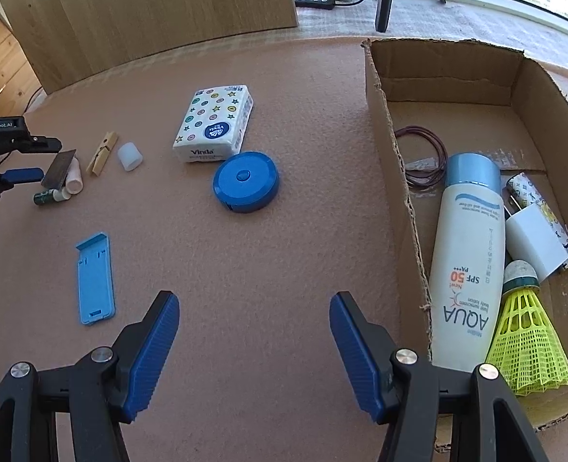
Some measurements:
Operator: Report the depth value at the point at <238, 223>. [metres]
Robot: 0.214 m or so.
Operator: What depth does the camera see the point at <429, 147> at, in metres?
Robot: Close to 0.206 m.
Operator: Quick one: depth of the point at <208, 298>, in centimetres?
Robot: It's about 19.3 cm away.
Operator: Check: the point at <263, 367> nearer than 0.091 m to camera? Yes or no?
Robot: No
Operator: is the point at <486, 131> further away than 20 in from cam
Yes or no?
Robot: No
